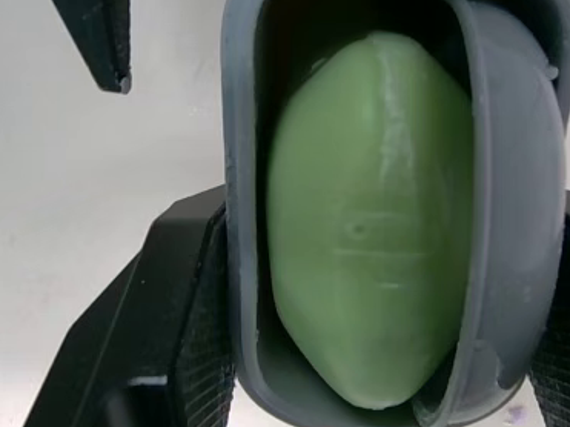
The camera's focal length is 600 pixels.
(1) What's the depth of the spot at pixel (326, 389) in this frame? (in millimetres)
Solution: 79
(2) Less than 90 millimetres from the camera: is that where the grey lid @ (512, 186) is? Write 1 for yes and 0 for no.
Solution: 1
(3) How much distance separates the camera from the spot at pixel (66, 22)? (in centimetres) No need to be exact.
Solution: 8
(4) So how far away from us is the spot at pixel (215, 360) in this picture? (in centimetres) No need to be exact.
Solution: 7
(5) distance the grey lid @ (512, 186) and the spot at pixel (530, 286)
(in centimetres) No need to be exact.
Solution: 1
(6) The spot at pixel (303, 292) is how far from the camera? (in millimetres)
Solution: 68
